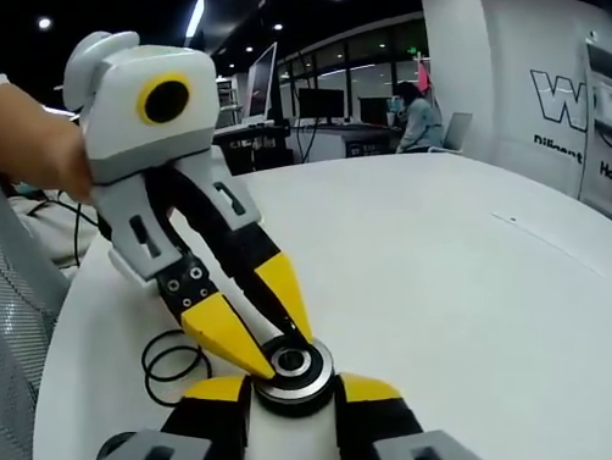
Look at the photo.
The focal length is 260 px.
Query: From where this photo was taken, how far away is point 460,151, in cm?
Result: 170.9 centimetres
Query: Where along the depth axis is point 352,71, counting from the camera, in cm?
Result: 345.4 centimetres
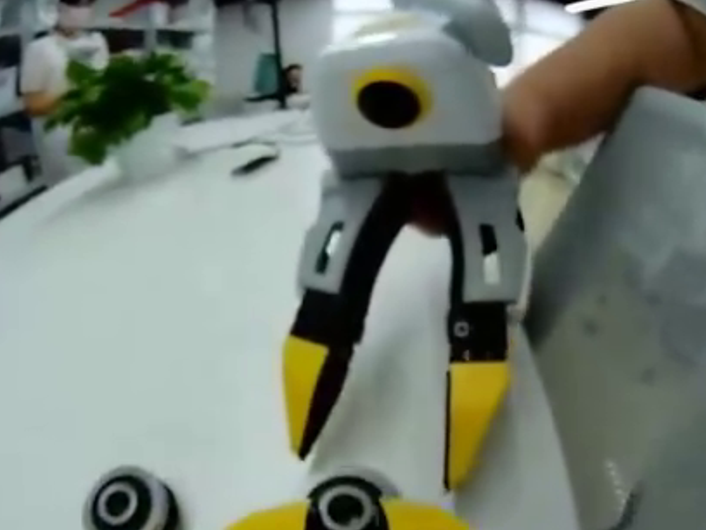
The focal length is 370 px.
Query: From where this photo was taken, how far away is point 267,125, in cm?
Result: 116.2 centimetres
Query: Where along the depth axis is point 275,529, counting from the camera, in cm?
Result: 7.7 centimetres
